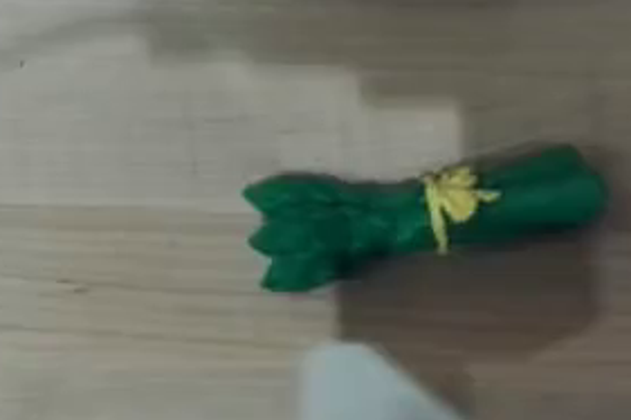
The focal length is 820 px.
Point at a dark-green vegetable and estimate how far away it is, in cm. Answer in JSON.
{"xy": [421, 210], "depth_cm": 23.0}
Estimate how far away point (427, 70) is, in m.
0.244
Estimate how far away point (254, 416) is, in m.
0.261
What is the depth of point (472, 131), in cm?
24.7
